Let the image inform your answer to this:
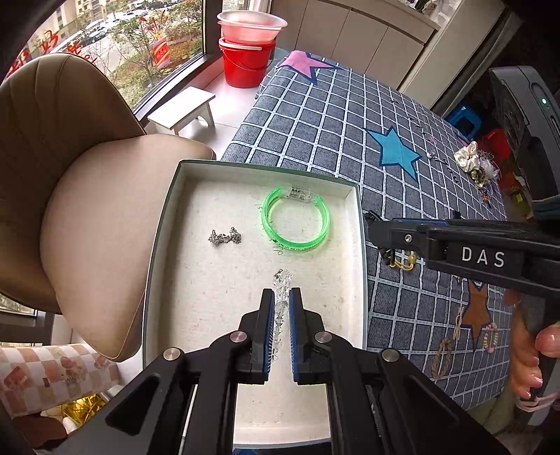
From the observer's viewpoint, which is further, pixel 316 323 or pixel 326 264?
pixel 326 264

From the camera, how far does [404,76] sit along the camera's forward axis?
111.0 centimetres

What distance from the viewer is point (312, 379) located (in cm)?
6.4

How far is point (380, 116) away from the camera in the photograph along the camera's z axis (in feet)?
1.19

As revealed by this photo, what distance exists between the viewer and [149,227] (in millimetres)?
328

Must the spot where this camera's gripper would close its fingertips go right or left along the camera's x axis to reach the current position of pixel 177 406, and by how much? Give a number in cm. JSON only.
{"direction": "left", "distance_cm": 3.1}

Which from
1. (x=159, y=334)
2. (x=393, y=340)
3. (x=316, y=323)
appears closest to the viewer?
(x=316, y=323)

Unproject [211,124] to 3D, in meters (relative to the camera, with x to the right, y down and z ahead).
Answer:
(-0.368, -0.594, 0.968)

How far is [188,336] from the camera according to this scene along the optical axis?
18.5 centimetres

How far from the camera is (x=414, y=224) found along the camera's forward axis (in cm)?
12.6

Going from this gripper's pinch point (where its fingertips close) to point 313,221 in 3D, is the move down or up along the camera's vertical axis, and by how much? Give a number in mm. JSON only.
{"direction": "up", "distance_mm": 55}

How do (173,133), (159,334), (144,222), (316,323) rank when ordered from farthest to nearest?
1. (173,133)
2. (144,222)
3. (159,334)
4. (316,323)

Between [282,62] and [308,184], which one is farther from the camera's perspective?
[282,62]

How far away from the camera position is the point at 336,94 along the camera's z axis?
358mm

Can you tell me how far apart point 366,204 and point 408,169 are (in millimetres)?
140

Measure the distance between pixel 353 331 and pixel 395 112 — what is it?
465 mm

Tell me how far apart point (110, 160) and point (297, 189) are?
45.0 cm

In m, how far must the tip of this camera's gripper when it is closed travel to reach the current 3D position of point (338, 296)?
0.12

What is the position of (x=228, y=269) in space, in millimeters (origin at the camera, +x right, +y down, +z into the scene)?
(-55, 31, 214)

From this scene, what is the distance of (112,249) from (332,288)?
1.218 feet

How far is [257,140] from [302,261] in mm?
178

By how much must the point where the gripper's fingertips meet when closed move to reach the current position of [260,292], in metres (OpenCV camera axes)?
(-0.022, 0.019, 0.081)

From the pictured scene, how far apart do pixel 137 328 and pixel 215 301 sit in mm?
223

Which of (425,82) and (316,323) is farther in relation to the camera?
(425,82)

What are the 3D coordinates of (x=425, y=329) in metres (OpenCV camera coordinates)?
(0.201, 0.126, 0.235)

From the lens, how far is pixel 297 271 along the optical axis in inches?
8.94

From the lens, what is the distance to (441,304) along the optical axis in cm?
25.1
